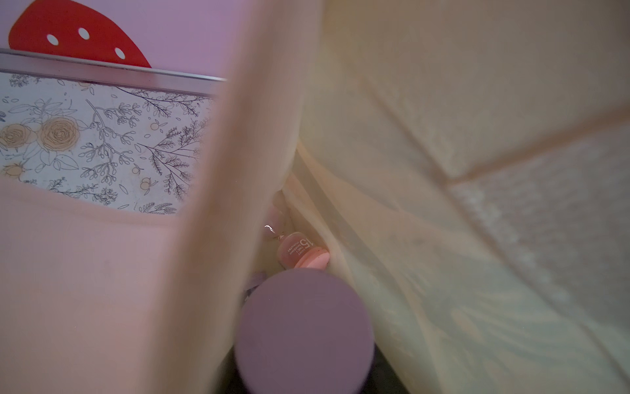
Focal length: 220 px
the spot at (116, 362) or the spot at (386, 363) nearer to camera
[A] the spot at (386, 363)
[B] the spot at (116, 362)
A
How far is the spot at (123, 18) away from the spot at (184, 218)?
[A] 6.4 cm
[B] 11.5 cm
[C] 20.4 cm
C
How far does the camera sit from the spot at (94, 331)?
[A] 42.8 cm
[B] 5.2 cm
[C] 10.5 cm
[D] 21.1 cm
D
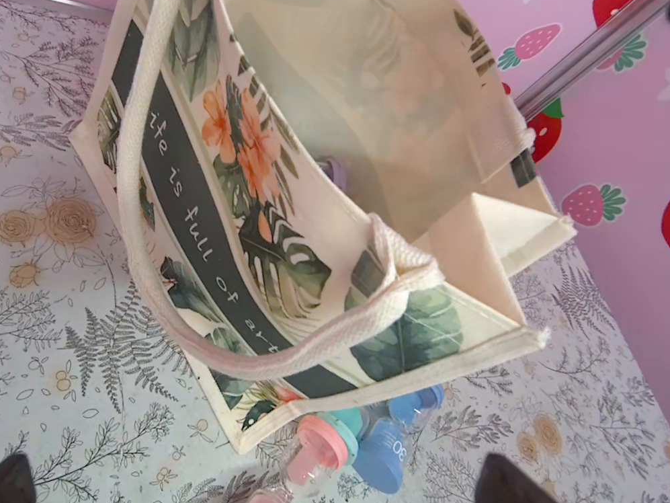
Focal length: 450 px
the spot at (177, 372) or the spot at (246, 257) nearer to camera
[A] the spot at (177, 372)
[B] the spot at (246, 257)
B
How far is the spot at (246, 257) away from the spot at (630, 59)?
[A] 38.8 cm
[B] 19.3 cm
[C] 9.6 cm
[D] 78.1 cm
D
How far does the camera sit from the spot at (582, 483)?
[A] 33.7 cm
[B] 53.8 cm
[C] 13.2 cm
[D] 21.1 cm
B
